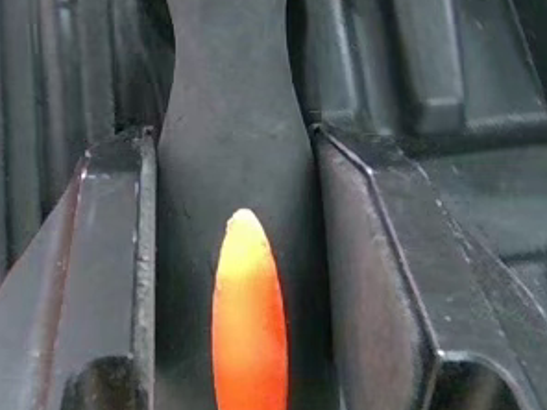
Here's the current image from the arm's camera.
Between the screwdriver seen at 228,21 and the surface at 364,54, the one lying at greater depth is the surface at 364,54.
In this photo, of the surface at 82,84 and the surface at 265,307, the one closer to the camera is the surface at 265,307.
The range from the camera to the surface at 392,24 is 0.118 m.
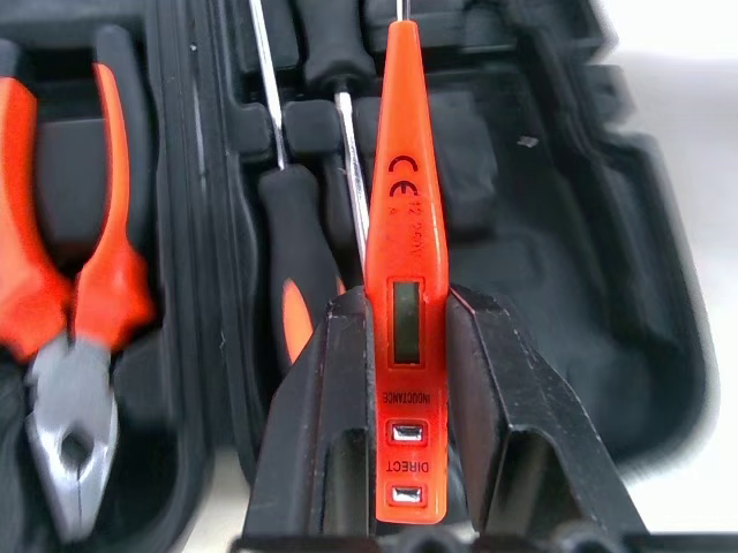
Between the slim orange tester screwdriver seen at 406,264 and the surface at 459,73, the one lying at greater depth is the surface at 459,73.
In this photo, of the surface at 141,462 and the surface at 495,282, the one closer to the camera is the surface at 141,462.
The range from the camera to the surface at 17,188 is 0.126 m.
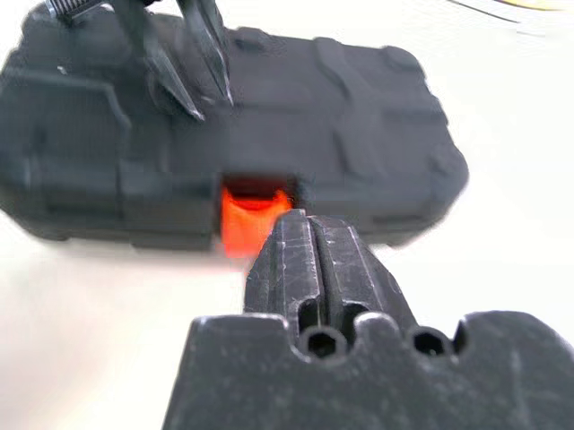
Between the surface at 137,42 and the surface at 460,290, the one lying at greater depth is the surface at 460,290.
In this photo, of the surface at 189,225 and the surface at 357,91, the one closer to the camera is the surface at 189,225.
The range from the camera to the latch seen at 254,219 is 0.154 m.
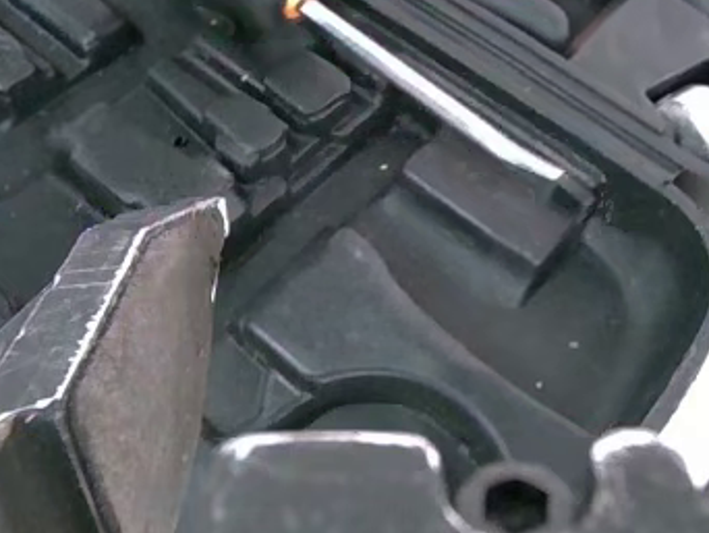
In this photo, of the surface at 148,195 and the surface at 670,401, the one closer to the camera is the surface at 670,401.
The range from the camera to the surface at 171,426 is 0.086 m.
